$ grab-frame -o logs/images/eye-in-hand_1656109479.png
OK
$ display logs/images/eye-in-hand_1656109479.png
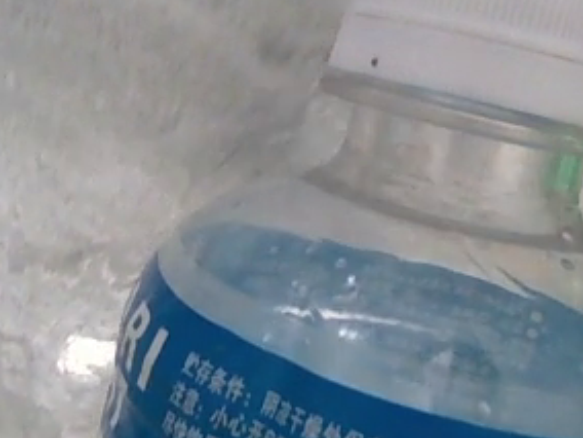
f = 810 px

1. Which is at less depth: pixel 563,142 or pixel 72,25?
pixel 563,142
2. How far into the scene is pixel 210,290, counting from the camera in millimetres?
about 75mm
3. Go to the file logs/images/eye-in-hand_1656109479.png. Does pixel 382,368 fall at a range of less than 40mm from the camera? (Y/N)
N
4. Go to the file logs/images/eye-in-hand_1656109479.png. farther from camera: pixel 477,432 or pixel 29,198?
pixel 29,198
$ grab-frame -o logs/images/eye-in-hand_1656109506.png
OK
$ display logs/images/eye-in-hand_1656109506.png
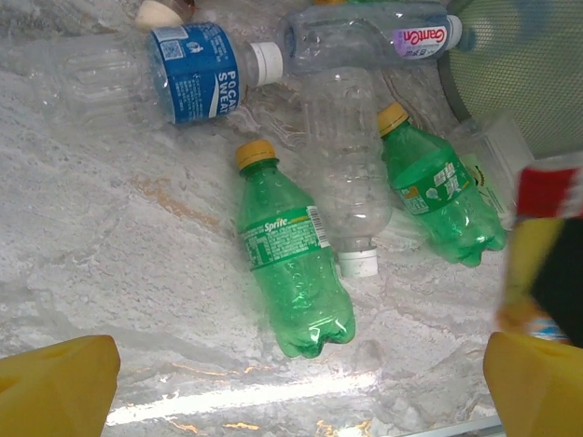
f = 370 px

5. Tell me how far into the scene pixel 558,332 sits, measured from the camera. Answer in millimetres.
about 138mm
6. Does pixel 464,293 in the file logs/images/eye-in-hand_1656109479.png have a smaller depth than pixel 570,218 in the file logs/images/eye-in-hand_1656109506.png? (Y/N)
Y
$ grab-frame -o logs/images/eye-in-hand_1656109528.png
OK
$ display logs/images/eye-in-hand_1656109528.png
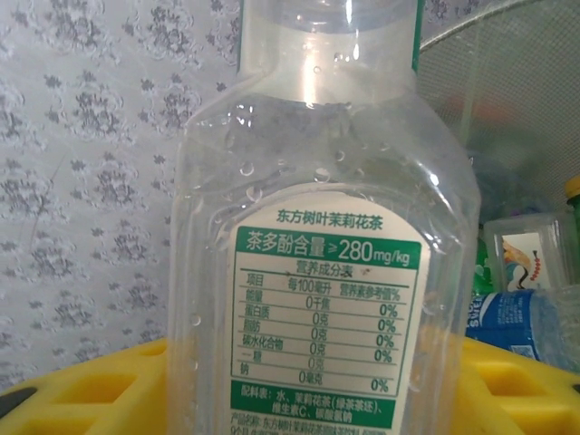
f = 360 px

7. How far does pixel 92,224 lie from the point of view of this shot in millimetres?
about 423mm
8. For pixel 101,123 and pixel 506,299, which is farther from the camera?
pixel 101,123
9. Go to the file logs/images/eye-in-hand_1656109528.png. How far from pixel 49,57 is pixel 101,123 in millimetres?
about 73mm
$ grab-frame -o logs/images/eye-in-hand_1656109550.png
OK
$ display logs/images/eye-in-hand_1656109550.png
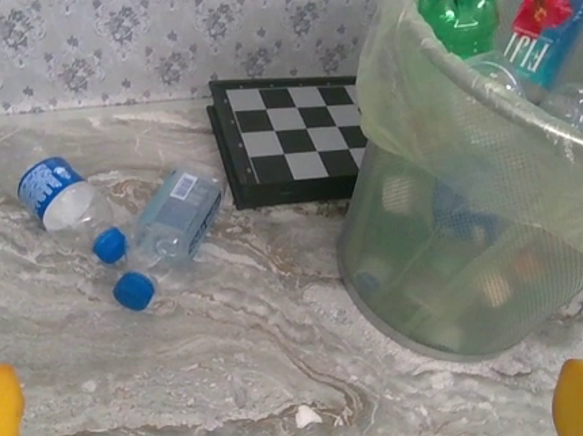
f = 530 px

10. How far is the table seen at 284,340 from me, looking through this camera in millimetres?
about 491mm
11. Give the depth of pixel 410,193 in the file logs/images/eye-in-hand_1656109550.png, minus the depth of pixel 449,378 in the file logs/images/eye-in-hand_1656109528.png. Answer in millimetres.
334mm
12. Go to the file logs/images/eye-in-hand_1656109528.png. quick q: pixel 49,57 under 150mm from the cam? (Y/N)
N
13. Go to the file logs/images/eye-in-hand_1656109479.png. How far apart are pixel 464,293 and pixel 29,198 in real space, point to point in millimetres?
about 128mm
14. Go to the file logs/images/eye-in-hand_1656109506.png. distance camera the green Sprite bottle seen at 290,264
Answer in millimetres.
about 247mm
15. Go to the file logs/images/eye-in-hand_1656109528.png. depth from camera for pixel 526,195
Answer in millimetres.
about 347mm
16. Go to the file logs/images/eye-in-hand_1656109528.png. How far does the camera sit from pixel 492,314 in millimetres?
about 242mm
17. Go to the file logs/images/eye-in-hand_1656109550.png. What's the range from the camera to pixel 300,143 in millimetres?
about 612mm
